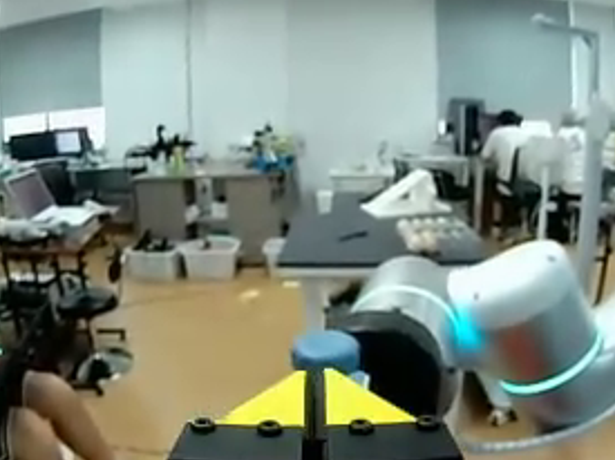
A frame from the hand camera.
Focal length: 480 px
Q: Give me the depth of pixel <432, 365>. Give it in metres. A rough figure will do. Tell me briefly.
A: Roughly 0.2 m from the viewpoint.
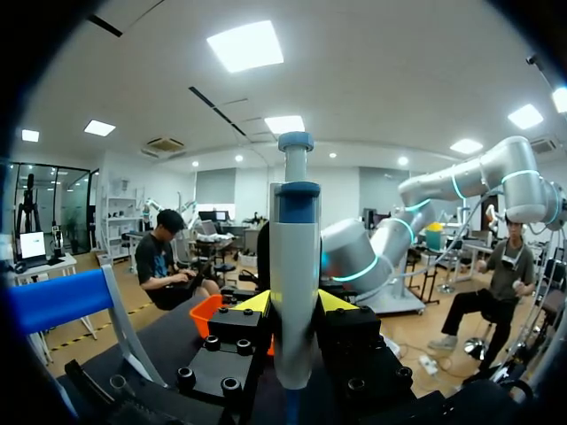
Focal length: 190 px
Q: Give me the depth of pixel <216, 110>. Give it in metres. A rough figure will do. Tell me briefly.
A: Roughly 2.2 m from the viewpoint.
